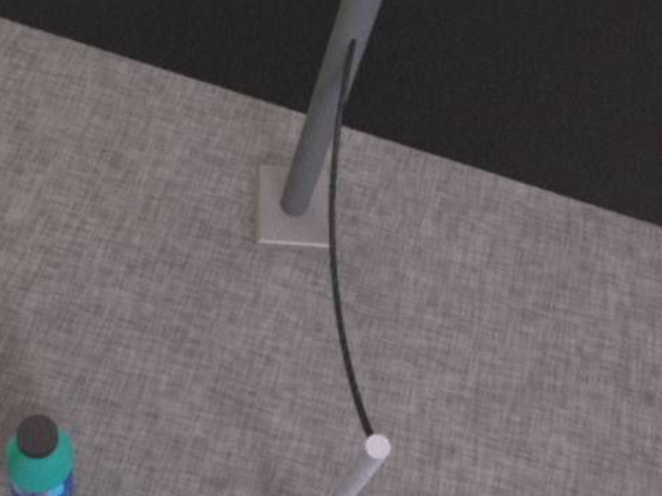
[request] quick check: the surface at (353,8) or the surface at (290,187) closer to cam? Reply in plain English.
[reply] Between the surface at (290,187) and the surface at (353,8), the nearer to the camera turns out to be the surface at (353,8).
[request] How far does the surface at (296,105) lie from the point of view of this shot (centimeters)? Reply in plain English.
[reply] Measured from the camera, the surface at (296,105) is 220.8 cm away.
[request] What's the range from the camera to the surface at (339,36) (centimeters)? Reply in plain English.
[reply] In this image, the depth of the surface at (339,36) is roughly 85.8 cm.
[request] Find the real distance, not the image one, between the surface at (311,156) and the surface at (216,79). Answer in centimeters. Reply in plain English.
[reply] The distance of the surface at (311,156) from the surface at (216,79) is about 124.4 cm.
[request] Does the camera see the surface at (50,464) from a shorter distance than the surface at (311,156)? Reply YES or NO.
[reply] YES
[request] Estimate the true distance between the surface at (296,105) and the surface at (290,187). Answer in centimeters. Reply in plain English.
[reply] A straight line from the surface at (296,105) to the surface at (290,187) would be 117.4 cm long.
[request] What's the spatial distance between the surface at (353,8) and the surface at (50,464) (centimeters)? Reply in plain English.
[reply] Straight-line distance, the surface at (353,8) to the surface at (50,464): 41.0 cm.
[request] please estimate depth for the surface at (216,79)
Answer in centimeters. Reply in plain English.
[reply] From where the picture was taken, the surface at (216,79) is about 219.9 cm away.
